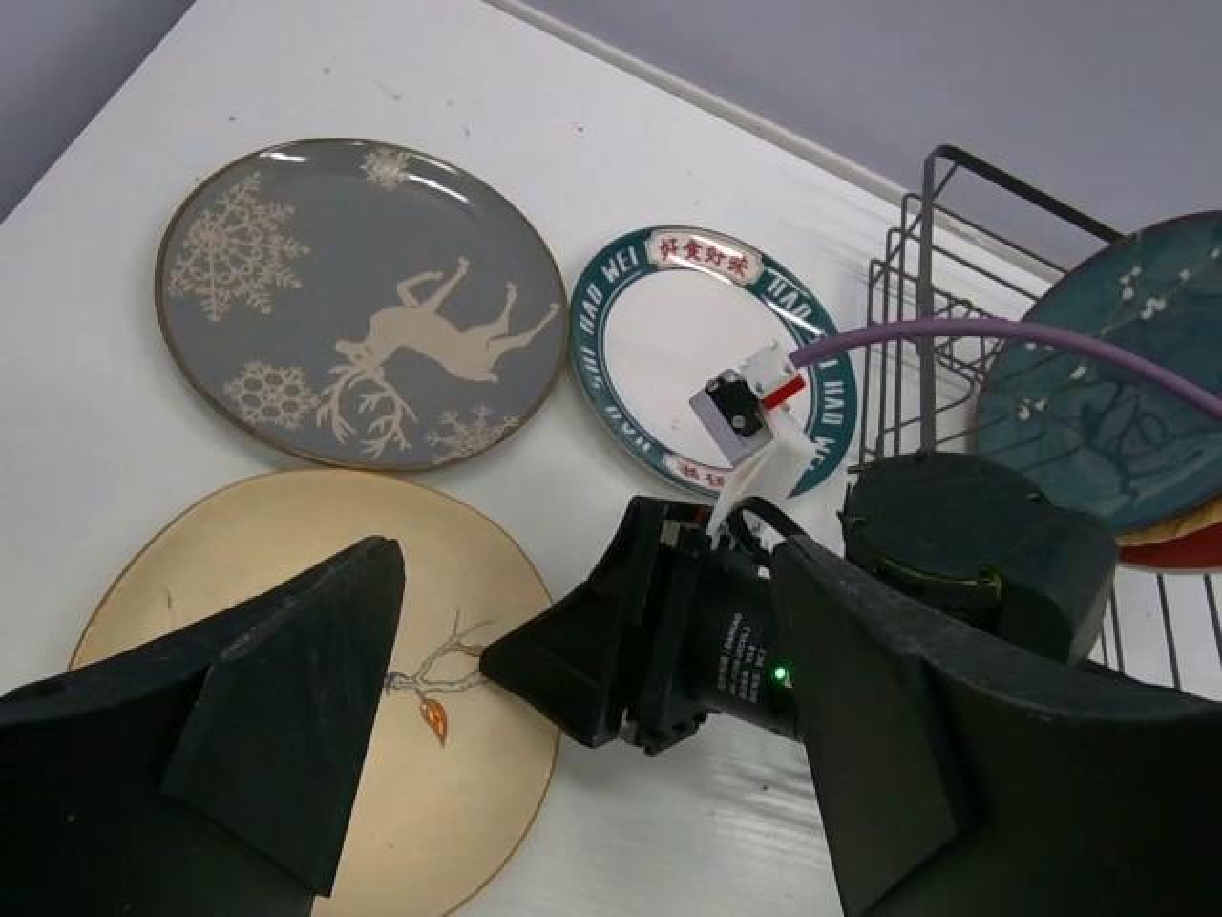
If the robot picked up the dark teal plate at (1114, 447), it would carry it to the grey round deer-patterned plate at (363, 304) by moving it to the left in the frame.
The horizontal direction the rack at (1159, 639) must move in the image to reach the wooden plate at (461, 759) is left.
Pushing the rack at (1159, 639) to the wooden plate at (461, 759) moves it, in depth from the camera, closer
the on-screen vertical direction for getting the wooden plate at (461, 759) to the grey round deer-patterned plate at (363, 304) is up
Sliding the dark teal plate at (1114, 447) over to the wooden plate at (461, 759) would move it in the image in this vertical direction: down.
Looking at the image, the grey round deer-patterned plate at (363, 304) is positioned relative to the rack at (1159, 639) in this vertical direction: up.
